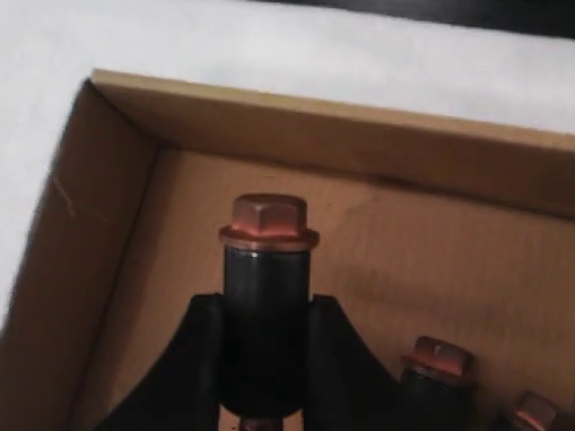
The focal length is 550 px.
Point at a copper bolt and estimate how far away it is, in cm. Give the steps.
Pixel: (267, 221)
Opposite edges: (268, 250), (271, 194)
Size in the image = sqrt((271 - 268)**2 + (250 - 194)**2) = 56 px
Actual size ~ 1.1 cm
Depth = focal length * actual size / size in the image = 550 * 1.1 / 56 = 10.8 cm
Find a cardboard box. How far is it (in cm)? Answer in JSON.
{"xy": [470, 234], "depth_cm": 17.3}
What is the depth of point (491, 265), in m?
0.168
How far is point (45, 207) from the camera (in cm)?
15.9
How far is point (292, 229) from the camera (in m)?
0.101
